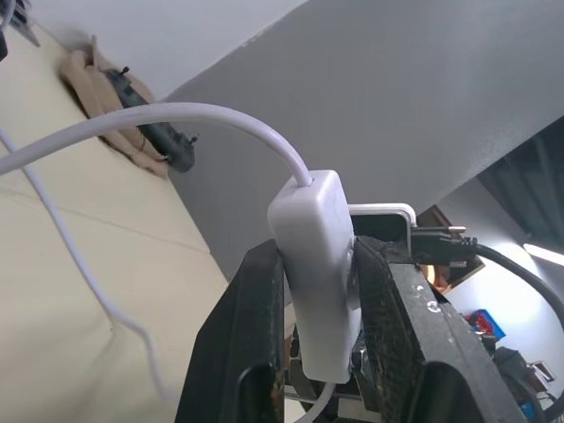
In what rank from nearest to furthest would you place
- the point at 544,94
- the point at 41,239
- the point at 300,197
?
the point at 300,197 → the point at 41,239 → the point at 544,94

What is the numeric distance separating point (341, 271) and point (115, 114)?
0.063 m

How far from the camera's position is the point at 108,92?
20.86 inches

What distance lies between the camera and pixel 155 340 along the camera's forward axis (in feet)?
1.100

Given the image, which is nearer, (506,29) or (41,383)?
(41,383)

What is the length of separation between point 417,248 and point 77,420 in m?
0.213

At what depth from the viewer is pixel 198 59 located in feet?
2.730

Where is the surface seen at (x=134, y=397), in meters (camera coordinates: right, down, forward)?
(-0.106, 0.135, 0.268)

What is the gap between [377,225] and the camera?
172 mm

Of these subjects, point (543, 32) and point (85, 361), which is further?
point (543, 32)

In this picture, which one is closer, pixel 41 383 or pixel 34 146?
pixel 34 146

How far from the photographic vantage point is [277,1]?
2.673 feet

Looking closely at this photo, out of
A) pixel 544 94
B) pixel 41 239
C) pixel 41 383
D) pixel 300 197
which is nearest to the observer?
pixel 300 197

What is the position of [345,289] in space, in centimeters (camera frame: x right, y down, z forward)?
(1.7, 2.0, 9.6)

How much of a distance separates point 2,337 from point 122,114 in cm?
19.3

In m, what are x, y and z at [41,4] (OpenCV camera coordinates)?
(-0.354, -0.305, 0.556)

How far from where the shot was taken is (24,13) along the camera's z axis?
1.713ft

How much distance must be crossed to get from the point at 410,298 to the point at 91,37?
2.416 ft

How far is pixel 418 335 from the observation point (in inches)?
2.34

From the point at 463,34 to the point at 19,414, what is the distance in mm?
968

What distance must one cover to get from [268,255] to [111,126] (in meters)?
0.045

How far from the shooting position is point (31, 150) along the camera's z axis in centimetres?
9.5

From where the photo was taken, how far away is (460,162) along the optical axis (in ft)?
2.674
